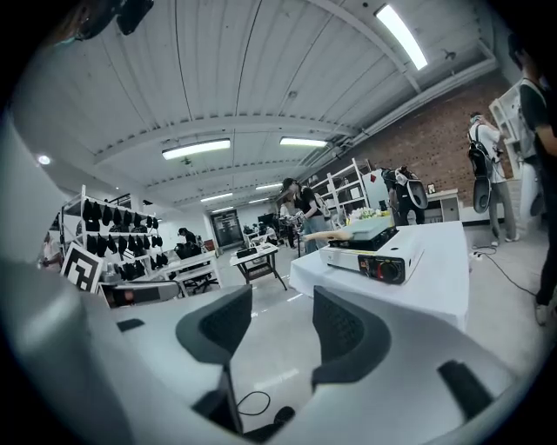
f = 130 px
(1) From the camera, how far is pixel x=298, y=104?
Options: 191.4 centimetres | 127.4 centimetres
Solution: 191.4 centimetres
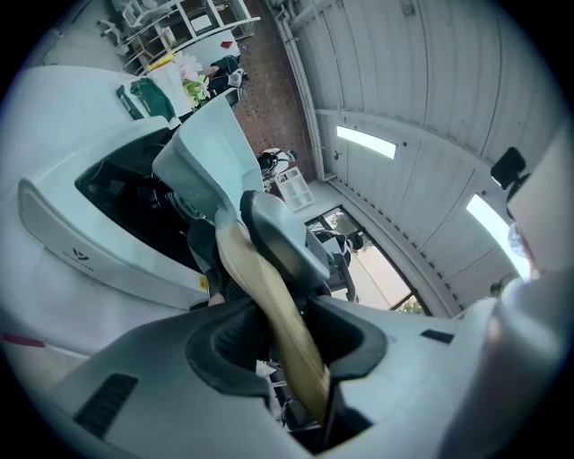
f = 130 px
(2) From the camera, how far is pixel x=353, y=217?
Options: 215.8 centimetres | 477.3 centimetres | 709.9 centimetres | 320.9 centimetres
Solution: 320.9 centimetres
